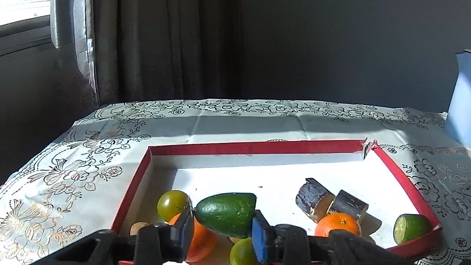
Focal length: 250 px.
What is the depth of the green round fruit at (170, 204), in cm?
24.3
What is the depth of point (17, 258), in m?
0.182
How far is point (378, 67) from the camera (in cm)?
102.6
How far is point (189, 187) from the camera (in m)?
0.298
